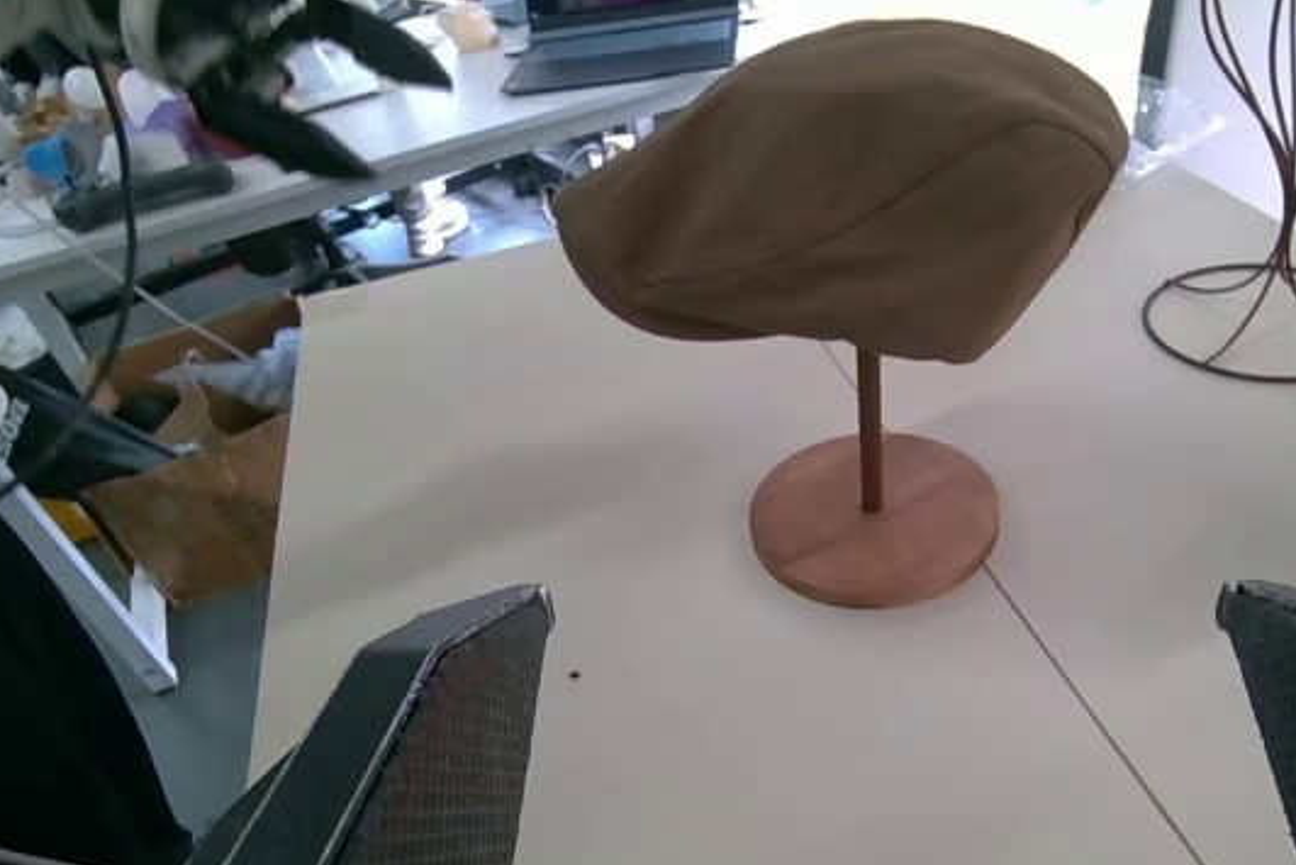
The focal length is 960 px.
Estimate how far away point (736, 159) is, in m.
0.377
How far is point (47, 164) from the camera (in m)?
1.275
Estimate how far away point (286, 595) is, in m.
0.567
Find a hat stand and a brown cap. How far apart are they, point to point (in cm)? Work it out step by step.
Hat stand: at (873, 517), depth: about 54.4 cm
Brown cap: at (885, 183), depth: about 36.2 cm
Offset in the image plane: about 12.0 cm
Depth offset = 54.4 - 36.2 = 18.2 cm
Total distance = sqrt(offset in the image plane^2 + depth offset^2) = sqrt(12.0^2 + 18.2^2) = 21.8 cm
